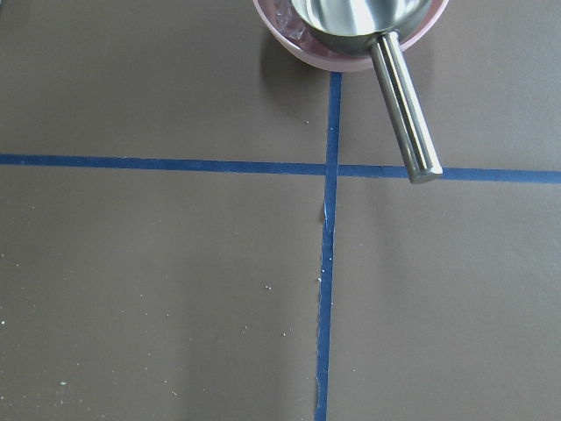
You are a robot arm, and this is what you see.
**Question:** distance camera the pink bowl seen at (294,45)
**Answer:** 302 millimeters

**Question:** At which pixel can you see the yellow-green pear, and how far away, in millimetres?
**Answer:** I'd need a view that shows the yellow-green pear, and this one doesn't.

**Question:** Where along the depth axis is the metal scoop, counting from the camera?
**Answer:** 245 millimeters

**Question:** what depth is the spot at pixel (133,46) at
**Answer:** 376 millimeters

